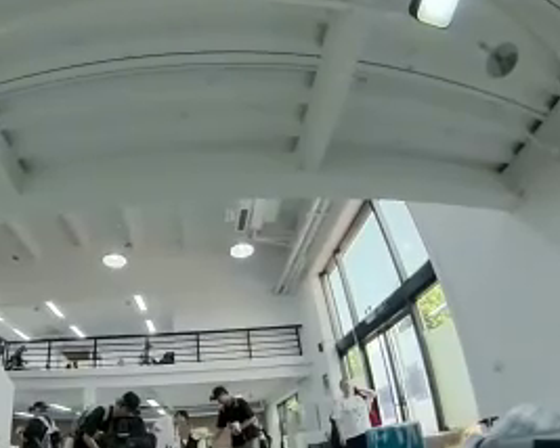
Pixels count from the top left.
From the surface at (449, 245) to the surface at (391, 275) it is 1.6 meters.
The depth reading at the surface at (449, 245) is 3.6 meters.
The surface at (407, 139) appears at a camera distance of 2.4 meters.
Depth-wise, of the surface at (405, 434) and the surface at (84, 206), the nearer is the surface at (84, 206).
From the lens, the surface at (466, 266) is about 3.3 meters away.
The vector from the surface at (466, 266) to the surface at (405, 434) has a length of 1.8 meters.
